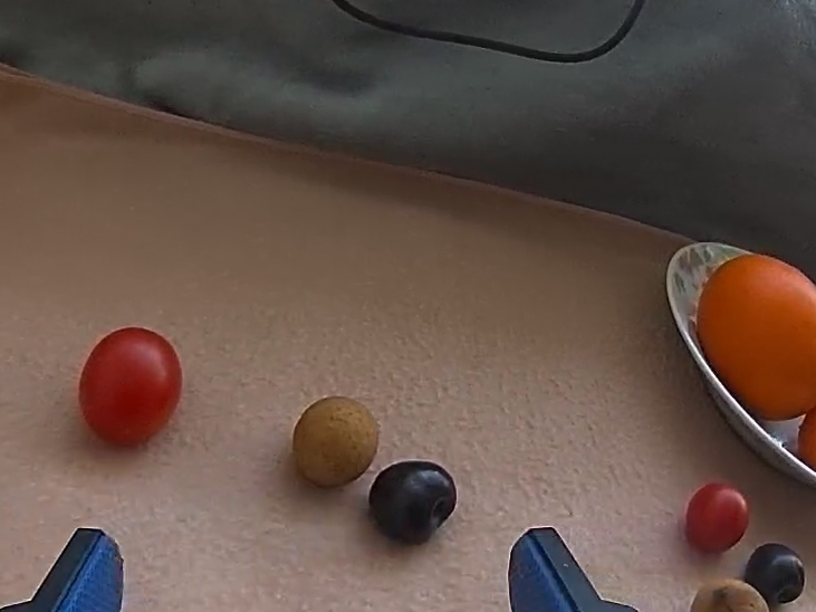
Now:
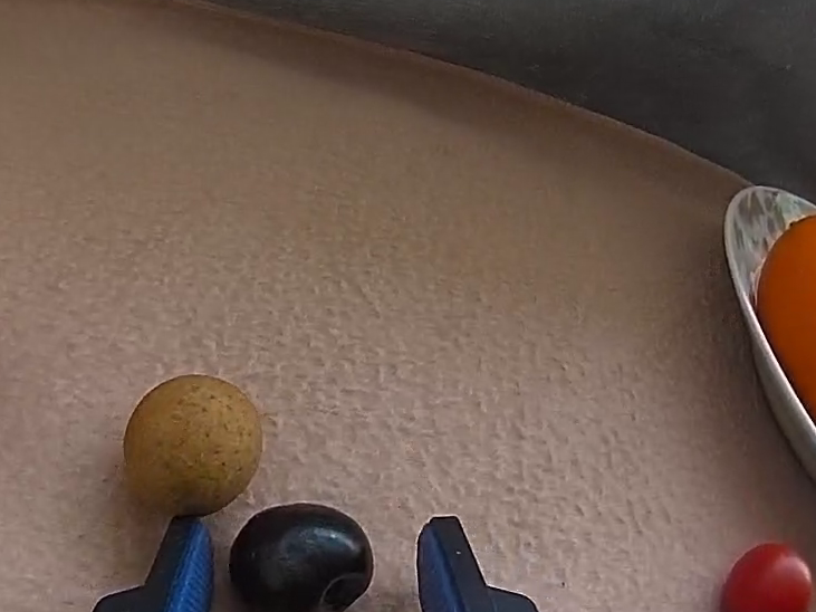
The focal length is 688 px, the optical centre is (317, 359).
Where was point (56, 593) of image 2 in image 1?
[259, 527]
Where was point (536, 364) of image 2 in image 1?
[538, 383]
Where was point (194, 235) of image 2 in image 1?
[306, 312]
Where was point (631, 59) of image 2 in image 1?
[590, 161]
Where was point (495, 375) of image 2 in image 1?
[511, 391]
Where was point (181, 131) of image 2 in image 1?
[280, 241]
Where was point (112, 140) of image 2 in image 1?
[235, 249]
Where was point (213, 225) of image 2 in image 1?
[317, 305]
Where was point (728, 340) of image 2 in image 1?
[679, 359]
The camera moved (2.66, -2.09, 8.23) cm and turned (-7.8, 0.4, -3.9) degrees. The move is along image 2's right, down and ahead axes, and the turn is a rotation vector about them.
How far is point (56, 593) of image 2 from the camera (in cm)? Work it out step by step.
Match in image 1: (259, 527)
Lens distortion: too large to triangulate
Depth by eye ≈ 10.8 cm
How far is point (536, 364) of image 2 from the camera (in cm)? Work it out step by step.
Match in image 1: (538, 383)
Lens distortion: too large to triangulate
Depth by eye ≈ 17.3 cm
